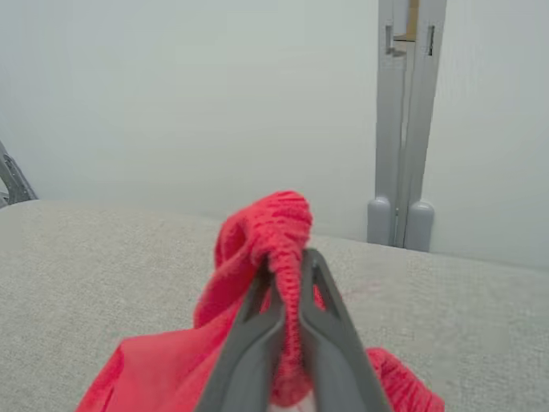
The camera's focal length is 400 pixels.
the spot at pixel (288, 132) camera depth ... 65.9 cm
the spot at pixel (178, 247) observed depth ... 41.2 cm
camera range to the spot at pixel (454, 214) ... 62.0 cm
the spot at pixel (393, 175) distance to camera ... 62.8 cm
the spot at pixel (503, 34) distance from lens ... 46.6 cm
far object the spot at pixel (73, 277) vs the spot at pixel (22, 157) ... The spot at pixel (22, 157)
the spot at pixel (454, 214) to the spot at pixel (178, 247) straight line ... 43.8 cm
